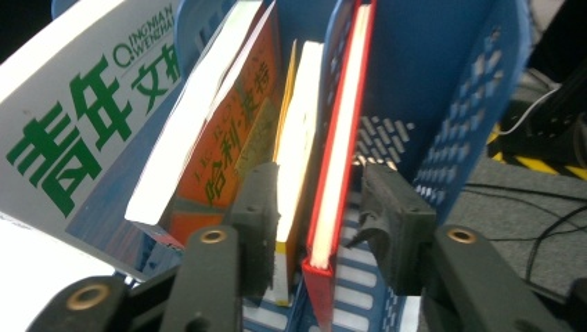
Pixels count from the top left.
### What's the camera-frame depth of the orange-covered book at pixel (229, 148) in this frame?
7.2 inches.

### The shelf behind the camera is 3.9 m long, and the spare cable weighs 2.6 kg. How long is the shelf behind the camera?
The shelf is 3.9 m long.

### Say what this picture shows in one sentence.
A dark gripper is positioned around a red book standing in a blue plastic basket with other books.

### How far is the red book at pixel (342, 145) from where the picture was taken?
4.8 inches.

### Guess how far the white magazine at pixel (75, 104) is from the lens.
6.9 inches.

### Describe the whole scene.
Several books and a magazine with large green Chinese characters stand in blue plastic baskets with holes in them. The dark jaws of a gripper are on either side of a red book. To the right there is a grey floor with dark cables and some yellow and black striped marking.

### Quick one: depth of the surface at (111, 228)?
8.6 inches.

